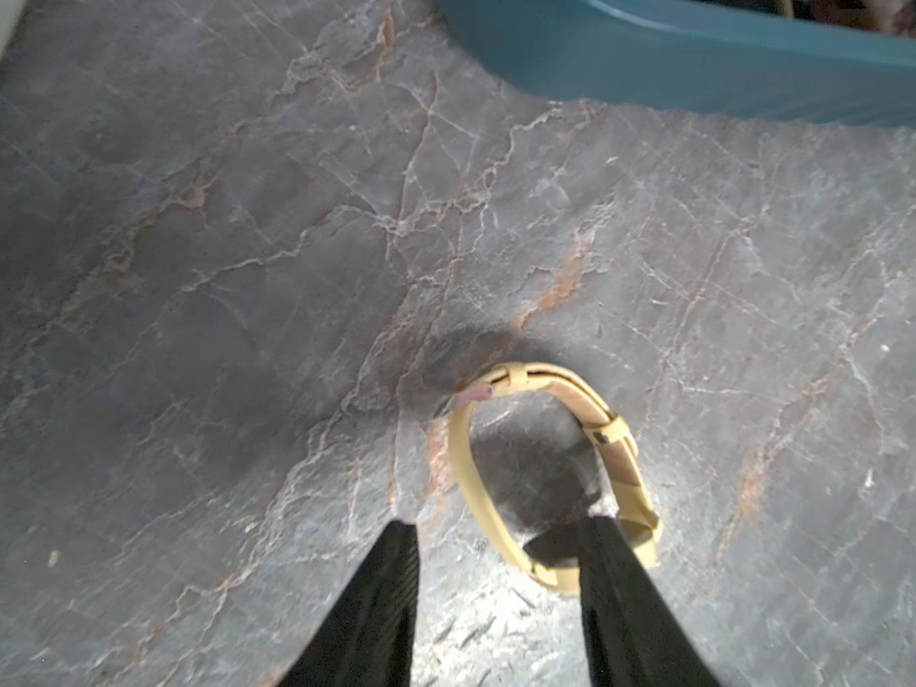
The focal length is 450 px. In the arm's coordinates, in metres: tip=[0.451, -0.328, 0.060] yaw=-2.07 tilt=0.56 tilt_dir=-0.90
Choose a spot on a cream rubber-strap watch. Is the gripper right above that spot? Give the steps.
Cream rubber-strap watch: at (510, 378)
Going straight down, the gripper lands at: (466, 493)
Gap right in the image ≈ 0.012 m
Gap up in the image ≈ 0.030 m
Image right, in the arm's axes = (cos(yaw), sin(yaw)) = (cos(-2.07), sin(-2.07)) = (-0.479, -0.878)
Image up, in the arm's axes = (-sin(yaw), cos(yaw)) = (0.878, -0.479)
Move = gap right × image right + gap up × image up = 0.012 × (-0.479, -0.878) + 0.030 × (0.878, -0.479) = (0.021, -0.025) m
Target = tip + move = (0.451, -0.328) + (0.021, -0.025) = (0.472, -0.353) m
Length of the move = √(0.021² + (-0.025)²) = 0.033 m
Lined up (within 0.02 m)? 0.033 ≥ 0.02, so no
